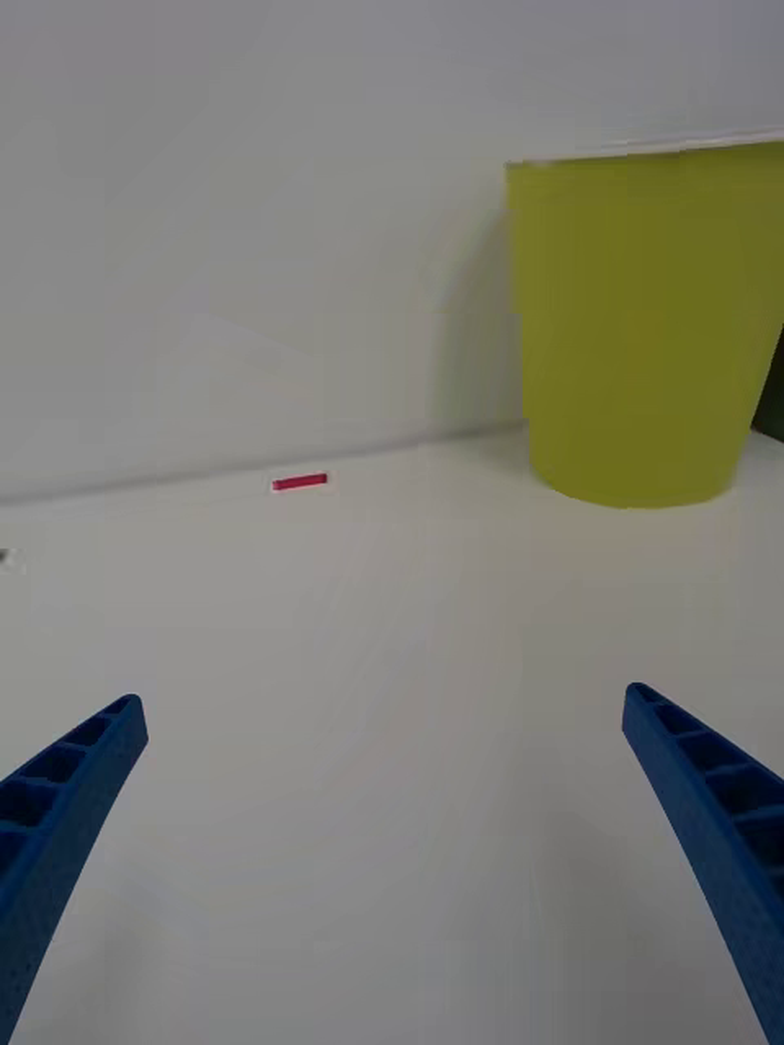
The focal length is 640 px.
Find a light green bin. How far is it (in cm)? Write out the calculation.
Pixel: (645, 329)
Edges: (644, 153), (664, 507)
Size in the image = sqrt((664 - 644)**2 + (507 - 153)**2) = 355 px
True size ~ 22.8 cm
Distance from the camera = focal length * true size / size in the image = 640 * 22.8 / 355 = 41.1 cm
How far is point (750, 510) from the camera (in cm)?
44.6
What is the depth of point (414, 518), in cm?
48.2
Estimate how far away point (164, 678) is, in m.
0.353
